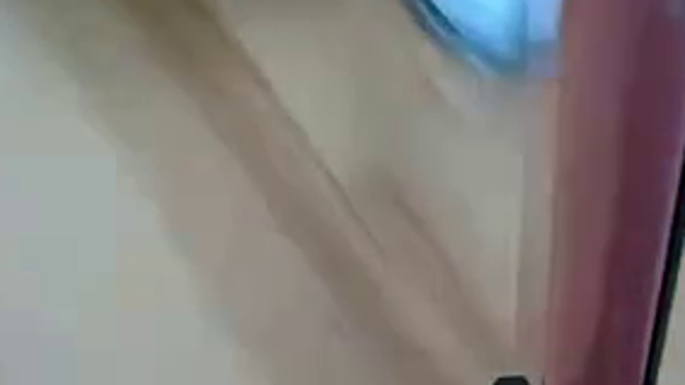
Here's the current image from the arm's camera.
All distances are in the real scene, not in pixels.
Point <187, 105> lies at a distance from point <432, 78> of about 7.0 cm.
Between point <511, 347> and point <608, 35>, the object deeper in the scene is point <511, 347>.
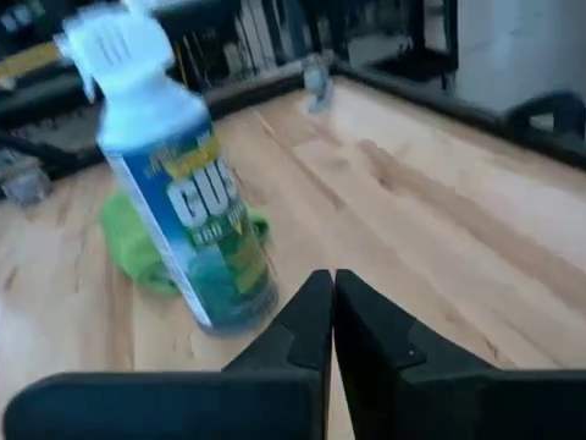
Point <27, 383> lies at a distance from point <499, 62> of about 350.6 cm.
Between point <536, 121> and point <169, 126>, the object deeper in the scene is point <536, 121>.
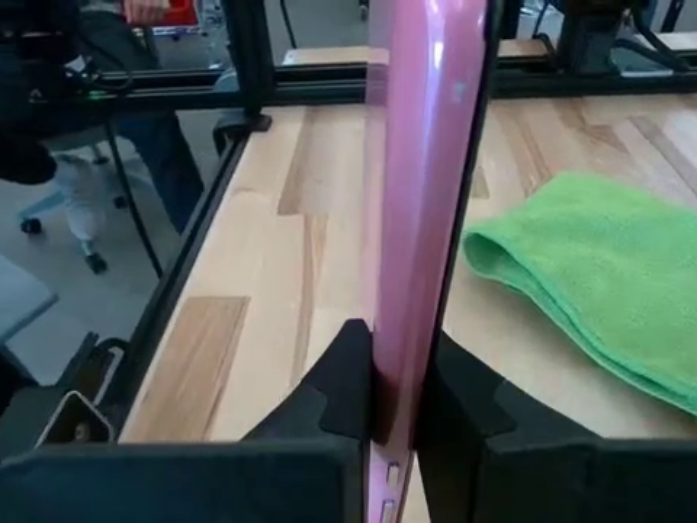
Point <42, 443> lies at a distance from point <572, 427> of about 21.4 cm.
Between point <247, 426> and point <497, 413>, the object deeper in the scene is point <247, 426>.
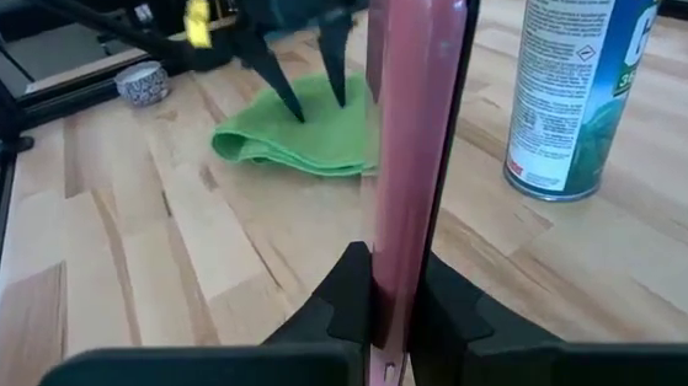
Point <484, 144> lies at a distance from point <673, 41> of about 27.2 cm.
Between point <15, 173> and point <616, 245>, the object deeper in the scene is point <15, 173>.
